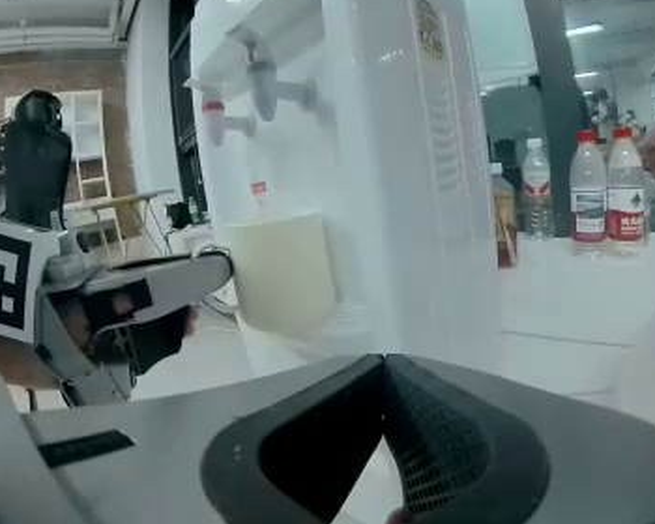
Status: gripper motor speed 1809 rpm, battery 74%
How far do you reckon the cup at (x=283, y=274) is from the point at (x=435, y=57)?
248 mm
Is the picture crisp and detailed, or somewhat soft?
The picture is somewhat soft, with fine details and small print blurred.
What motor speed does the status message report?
The status message reports a gripper motor speed of 1809 rpm.
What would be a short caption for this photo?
Gripper holding a mug at a water dispenser
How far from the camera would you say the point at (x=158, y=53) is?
1994 mm
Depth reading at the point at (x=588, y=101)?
428 mm
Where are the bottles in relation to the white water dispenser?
To the right of it
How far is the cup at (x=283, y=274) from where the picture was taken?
221 mm
